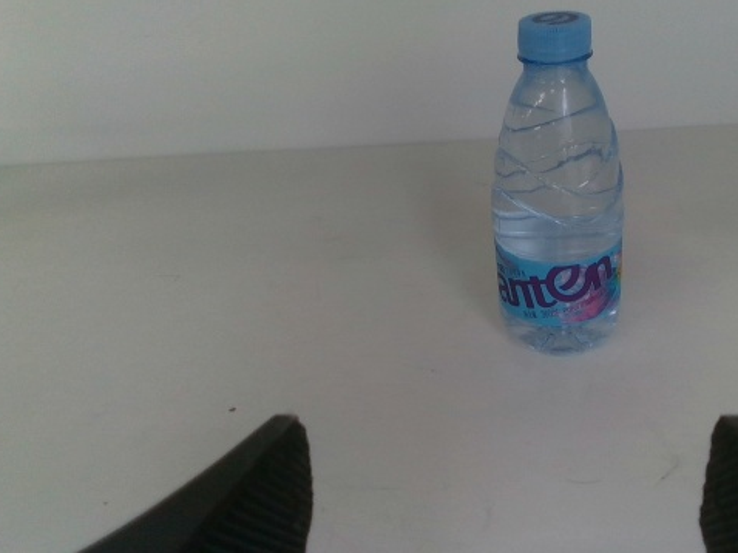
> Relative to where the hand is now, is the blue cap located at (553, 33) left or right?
right
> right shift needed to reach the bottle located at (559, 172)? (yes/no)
Yes
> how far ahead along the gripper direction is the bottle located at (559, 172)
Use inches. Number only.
8.1
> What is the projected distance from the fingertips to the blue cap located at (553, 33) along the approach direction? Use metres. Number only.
0.198
